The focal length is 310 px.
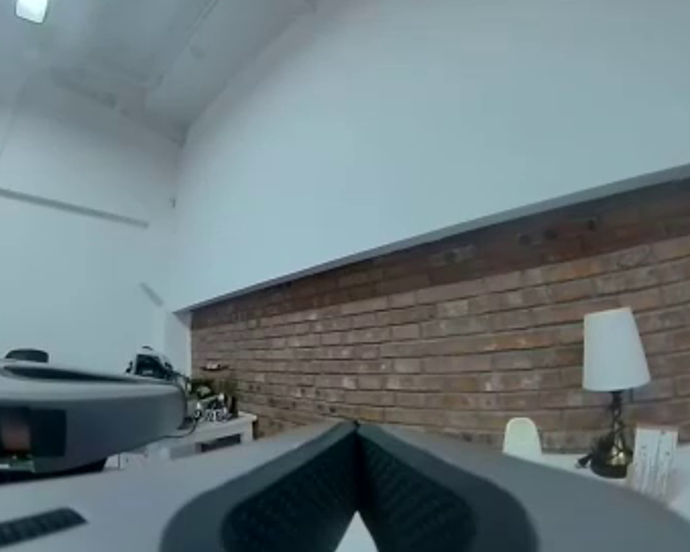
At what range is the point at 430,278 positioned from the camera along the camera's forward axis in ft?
3.329

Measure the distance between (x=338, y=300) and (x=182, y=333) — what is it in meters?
1.561

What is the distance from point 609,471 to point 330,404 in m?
0.993

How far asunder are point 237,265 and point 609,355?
61.35 inches

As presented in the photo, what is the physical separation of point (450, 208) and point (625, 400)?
2.340ft

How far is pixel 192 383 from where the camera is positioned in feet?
6.026

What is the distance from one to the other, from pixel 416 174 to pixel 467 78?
1.186ft

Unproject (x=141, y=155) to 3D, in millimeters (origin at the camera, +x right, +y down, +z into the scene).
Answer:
(-1718, -1005, 2268)

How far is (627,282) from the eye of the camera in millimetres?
623

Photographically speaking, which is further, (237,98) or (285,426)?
(237,98)

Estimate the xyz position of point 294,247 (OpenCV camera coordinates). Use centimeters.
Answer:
(-21.3, -11.9, 127.8)

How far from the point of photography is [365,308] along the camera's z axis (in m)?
1.179

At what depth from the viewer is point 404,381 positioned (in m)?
1.023

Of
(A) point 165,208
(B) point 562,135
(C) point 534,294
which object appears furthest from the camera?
(A) point 165,208

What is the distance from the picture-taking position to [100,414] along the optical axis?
0.102 m

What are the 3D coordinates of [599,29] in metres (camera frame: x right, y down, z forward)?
(0.713, -0.716, 0.574)

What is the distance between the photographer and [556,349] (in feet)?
2.381

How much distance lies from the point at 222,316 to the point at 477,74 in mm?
1840

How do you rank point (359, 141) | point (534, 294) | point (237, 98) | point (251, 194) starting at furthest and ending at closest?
point (237, 98) > point (251, 194) > point (359, 141) > point (534, 294)

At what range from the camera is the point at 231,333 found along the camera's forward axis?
71.15 inches

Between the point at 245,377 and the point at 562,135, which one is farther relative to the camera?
the point at 245,377

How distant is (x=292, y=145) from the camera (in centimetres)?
138.5

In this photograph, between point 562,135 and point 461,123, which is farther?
point 461,123
